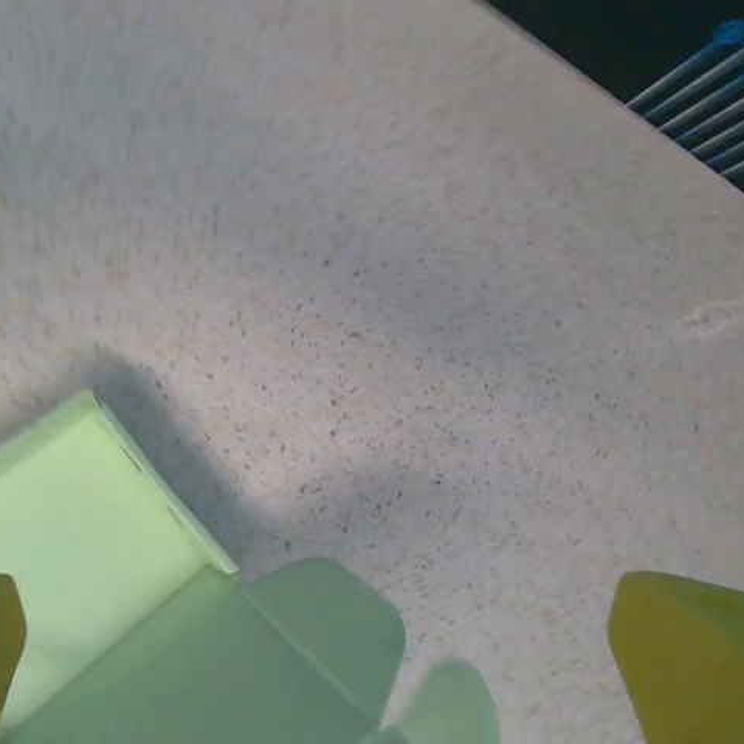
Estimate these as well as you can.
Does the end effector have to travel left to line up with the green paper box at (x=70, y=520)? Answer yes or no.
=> yes
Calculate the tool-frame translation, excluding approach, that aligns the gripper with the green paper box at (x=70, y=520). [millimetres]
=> left 118 millimetres / down 121 millimetres
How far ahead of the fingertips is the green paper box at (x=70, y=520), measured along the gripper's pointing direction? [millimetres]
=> 166 millimetres
